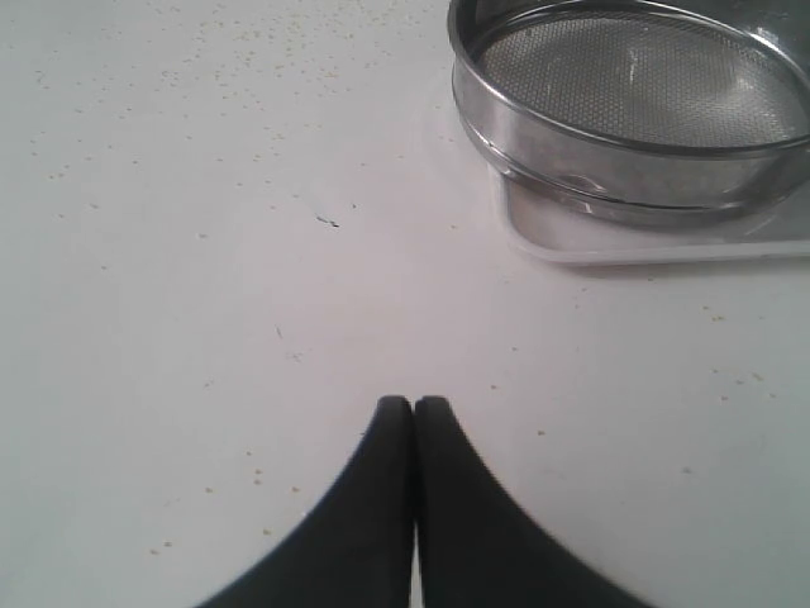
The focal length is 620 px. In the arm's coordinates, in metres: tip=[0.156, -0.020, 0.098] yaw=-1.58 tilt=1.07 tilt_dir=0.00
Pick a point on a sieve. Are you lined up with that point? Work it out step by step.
Sieve: at (648, 113)
Spot straight below the gripper: (412, 596)
Offset right in the picture ≈ 0.129 m
Offset up in the picture ≈ 0.234 m
Picture right, in the arm's axes = (cos(yaw), sin(yaw)) = (cos(-1.58), sin(-1.58)) = (-0.009, -1.000)
Picture up, in the arm's axes = (-sin(yaw), cos(yaw)) = (1.000, -0.009)
Move = offset right · picture right + offset up · picture up = 0.129 · (-0.009, -1.000) + 0.234 · (1.000, -0.009) = (0.233, -0.131) m
Target = tip + move = (0.156, -0.020) + (0.233, -0.131) = (0.389, -0.151) m
Length of the move = √(0.233² + (-0.131)²) = 0.267 m
Lined up (within 0.02 m)? 0.267 ≥ 0.02, so no
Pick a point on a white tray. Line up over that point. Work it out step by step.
White tray: at (547, 231)
Spot straight below the gripper: (412, 596)
Offset right in the picture ≈ 0.067 m
Offset up in the picture ≈ 0.164 m
Picture right, in the arm's axes = (cos(yaw), sin(yaw)) = (cos(-1.58), sin(-1.58)) = (-0.009, -1.000)
Picture up, in the arm's axes = (-sin(yaw), cos(yaw)) = (1.000, -0.009)
Move = offset right · picture right + offset up · picture up = 0.067 · (-0.009, -1.000) + 0.164 · (1.000, -0.009) = (0.163, -0.068) m
Target = tip + move = (0.156, -0.020) + (0.163, -0.068) = (0.319, -0.088) m
Length of the move = √(0.163² + (-0.068)²) = 0.177 m
Lined up before the move (within 0.02 m)? 0.177 ≥ 0.02, so no
